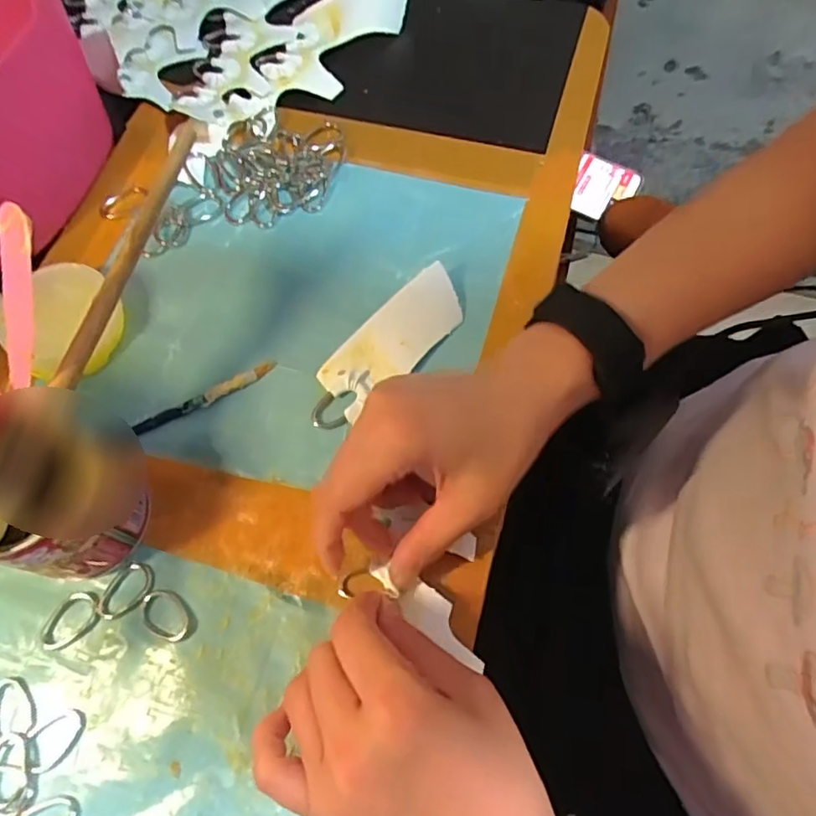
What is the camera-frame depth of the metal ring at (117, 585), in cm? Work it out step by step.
Edge pixels: (149, 565), (104, 620)
Real size across the view ~ 3.5 cm
Size in the image = sqrt((149 - 104)**2 + (620 - 565)**2) = 71 px
Focal length ~ 600 px
Depth = focal length * real size / size in the image = 600 * 3.5 / 71 = 29.6 cm
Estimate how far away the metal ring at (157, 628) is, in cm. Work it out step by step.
Edge pixels: (142, 617), (196, 617)
Real size across the view ~ 2.6 cm
Size in the image = 196 - 142 = 54 px
Depth = focal length * real size / size in the image = 600 * 2.6 / 54 = 28.9 cm
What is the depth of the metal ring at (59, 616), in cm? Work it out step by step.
Edge pixels: (44, 649), (98, 595)
Real size across the view ~ 3.7 cm
Size in the image = sqrt((98 - 44)**2 + (649 - 595)**2) = 76 px
Depth = focal length * real size / size in the image = 600 * 3.7 / 76 = 29.2 cm
